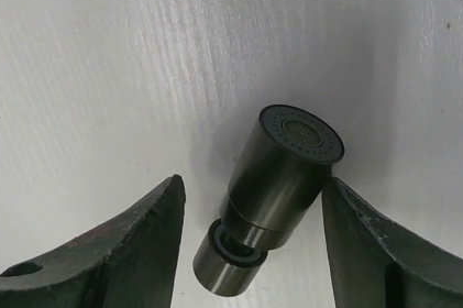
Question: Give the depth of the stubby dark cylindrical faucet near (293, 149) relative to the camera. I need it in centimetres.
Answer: It's roughly 12.0 centimetres from the lens.

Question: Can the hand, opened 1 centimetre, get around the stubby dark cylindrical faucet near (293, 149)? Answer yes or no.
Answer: No

